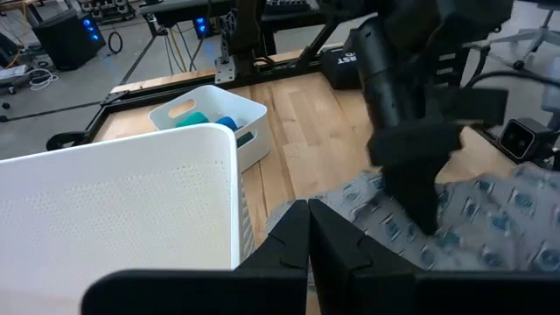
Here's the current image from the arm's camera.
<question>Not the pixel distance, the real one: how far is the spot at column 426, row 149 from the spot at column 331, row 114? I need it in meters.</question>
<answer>0.389 meters.</answer>
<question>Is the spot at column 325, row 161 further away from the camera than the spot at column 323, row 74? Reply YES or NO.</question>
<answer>NO.</answer>
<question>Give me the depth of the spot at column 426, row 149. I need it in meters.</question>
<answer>0.196 meters.</answer>
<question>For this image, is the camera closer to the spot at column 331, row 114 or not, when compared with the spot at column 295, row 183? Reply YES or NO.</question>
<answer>NO.</answer>
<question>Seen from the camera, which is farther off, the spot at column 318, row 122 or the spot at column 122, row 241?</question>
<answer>The spot at column 318, row 122.</answer>
